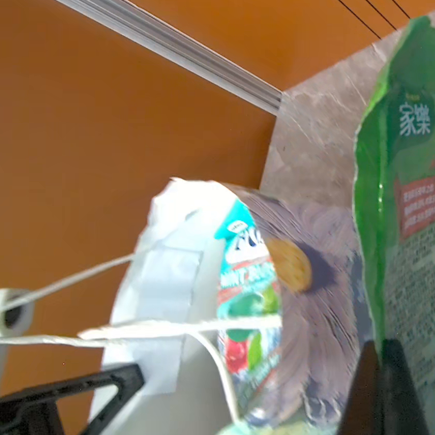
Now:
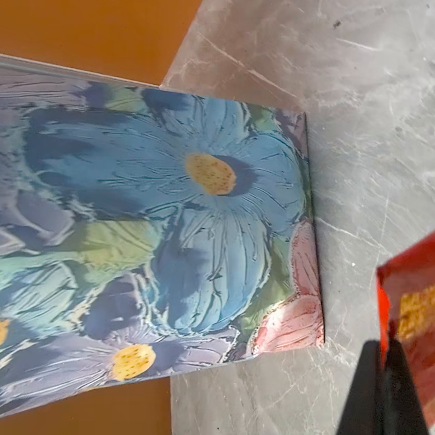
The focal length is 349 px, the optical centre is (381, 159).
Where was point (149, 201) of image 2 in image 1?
hidden
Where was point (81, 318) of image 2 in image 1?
out of view
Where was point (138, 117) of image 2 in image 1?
hidden
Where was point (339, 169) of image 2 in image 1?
out of view
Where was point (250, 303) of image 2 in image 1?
out of view
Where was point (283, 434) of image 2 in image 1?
out of view
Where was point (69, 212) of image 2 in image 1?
hidden
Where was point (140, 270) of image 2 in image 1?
hidden
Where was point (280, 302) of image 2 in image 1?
out of view
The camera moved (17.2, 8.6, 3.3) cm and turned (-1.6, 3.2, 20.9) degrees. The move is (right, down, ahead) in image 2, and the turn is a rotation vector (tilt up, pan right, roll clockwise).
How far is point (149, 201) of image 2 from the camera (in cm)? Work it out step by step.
Match in image 1: hidden, so can't triangulate
Estimated depth ≈ 19.7 cm
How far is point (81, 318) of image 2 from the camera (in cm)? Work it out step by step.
Match in image 1: out of view, so can't triangulate
Estimated depth ≈ 17.7 cm
